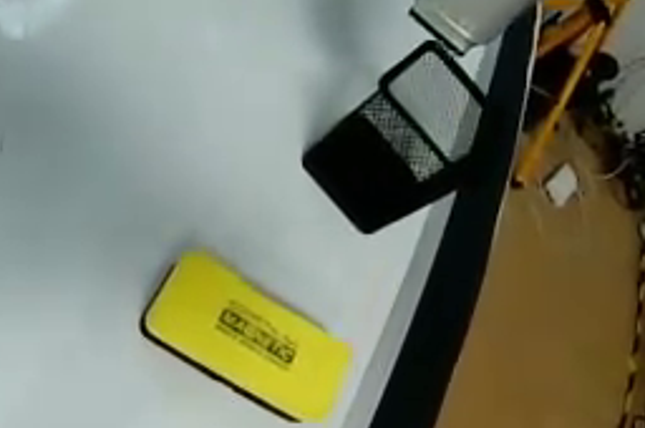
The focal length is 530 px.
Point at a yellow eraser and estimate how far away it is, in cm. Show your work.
Position in the image: (207, 315)
Opposite edges: (164, 285), (337, 399)
Size in the image = √((337 - 164)² + (399 - 285)²) = 207 px
True size ≈ 11.1 cm
Depth = focal length × true size / size in the image = 530 × 11.1 / 207 = 28.4 cm
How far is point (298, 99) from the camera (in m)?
0.372
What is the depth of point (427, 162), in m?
0.284
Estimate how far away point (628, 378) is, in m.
1.783
